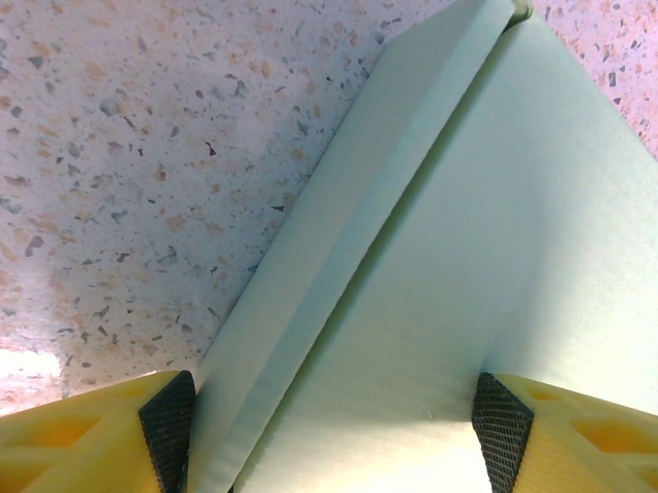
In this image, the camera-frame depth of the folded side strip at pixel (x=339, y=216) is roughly 7.4 centimetres.
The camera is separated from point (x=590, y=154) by 8.4 centimetres.
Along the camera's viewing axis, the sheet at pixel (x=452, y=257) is 7.9 centimetres out.
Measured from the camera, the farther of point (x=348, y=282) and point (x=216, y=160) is point (x=216, y=160).
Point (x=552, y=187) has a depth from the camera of 8.3 centimetres.
